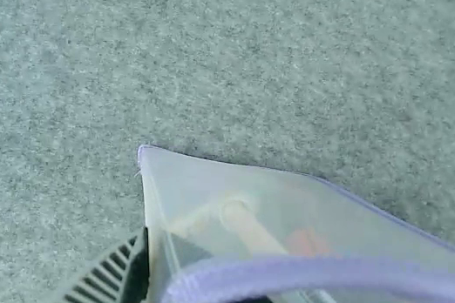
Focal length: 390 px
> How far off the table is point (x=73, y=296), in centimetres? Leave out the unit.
17.6
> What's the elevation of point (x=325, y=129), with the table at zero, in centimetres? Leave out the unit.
0.0
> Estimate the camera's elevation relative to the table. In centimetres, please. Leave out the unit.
28.0
